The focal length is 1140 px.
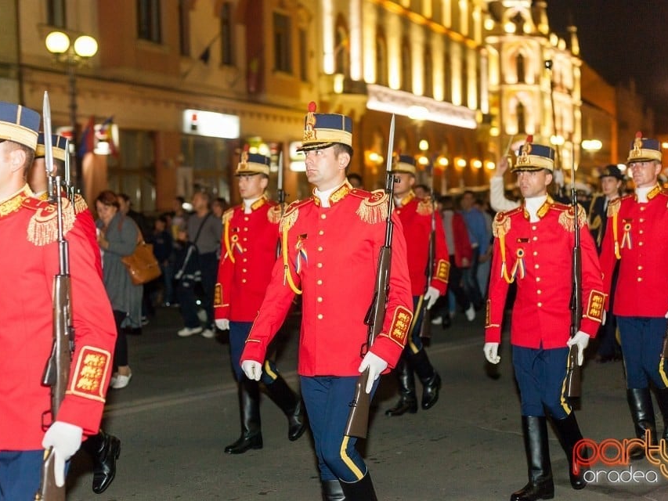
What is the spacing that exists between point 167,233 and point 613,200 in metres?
12.7

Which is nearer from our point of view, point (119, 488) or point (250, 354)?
point (250, 354)

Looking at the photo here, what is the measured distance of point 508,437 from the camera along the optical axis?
8814 millimetres

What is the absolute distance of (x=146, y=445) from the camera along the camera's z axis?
8.83m

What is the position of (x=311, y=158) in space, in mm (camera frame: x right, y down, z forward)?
(-113, -459, 5699)

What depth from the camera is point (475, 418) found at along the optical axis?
965cm

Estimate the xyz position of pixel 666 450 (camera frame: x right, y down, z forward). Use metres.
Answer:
(2.29, 1.38, 7.88)

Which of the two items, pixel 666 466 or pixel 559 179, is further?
pixel 559 179

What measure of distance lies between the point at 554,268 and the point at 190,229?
33.2 ft

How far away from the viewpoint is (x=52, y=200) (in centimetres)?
443

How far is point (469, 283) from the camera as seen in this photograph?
19312 mm

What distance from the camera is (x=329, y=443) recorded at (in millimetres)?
5316

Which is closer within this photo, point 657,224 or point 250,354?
point 250,354

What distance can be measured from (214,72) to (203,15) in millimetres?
1527

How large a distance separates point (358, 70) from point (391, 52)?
162 inches

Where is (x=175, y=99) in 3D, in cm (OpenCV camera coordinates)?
(-396, -378, 2858)

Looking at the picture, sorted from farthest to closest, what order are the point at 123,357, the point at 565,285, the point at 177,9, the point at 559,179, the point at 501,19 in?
1. the point at 501,19
2. the point at 177,9
3. the point at 559,179
4. the point at 123,357
5. the point at 565,285

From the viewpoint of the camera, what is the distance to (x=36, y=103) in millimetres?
23133

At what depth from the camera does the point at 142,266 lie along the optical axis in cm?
1190

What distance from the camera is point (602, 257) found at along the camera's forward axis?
8294 mm

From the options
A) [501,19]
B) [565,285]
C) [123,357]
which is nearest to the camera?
[565,285]

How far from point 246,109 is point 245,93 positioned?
17.9 inches

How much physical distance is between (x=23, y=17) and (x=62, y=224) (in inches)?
790
